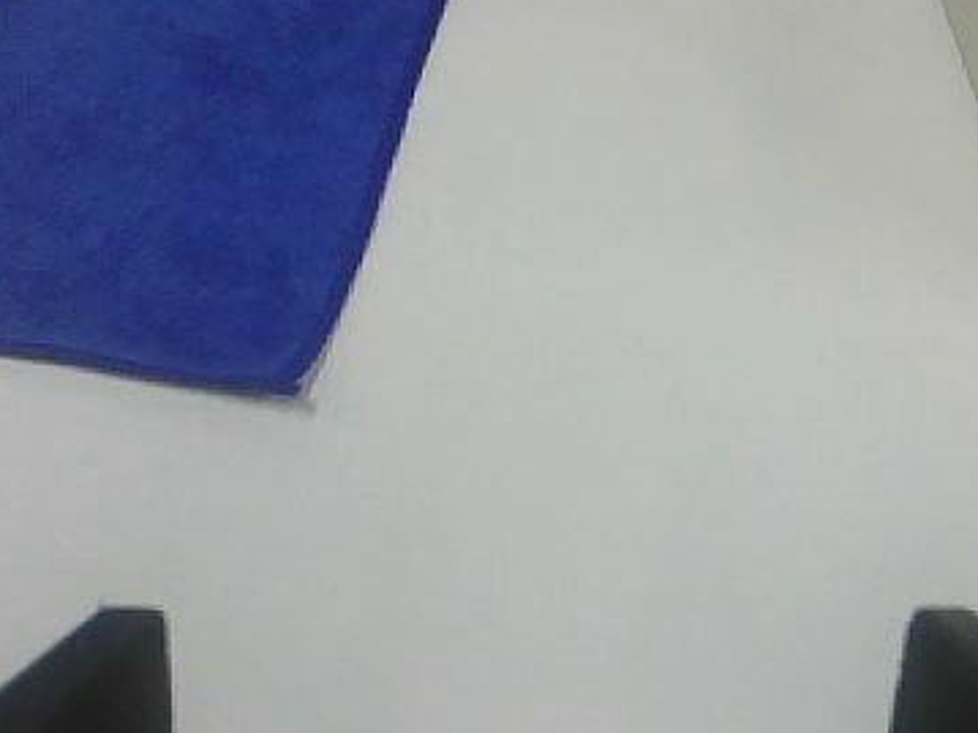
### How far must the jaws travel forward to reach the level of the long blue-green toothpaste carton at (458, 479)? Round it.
I don't see any long blue-green toothpaste carton in this image.

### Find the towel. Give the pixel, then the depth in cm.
(47, 20), 46 centimetres

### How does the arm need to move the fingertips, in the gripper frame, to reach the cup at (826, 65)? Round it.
I don't see any cup in this image.

